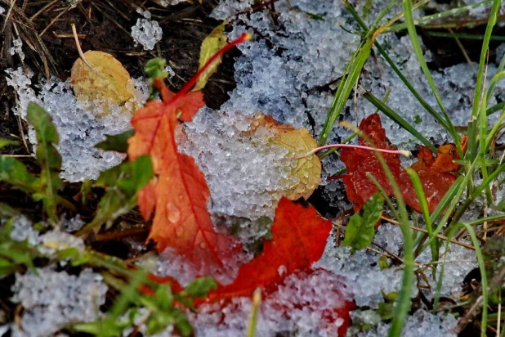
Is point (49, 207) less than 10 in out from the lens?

Yes

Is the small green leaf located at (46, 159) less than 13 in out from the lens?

Yes

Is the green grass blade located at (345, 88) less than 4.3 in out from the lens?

No

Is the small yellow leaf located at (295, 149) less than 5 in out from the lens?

No

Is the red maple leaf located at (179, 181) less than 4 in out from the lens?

No

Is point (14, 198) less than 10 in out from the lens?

Yes

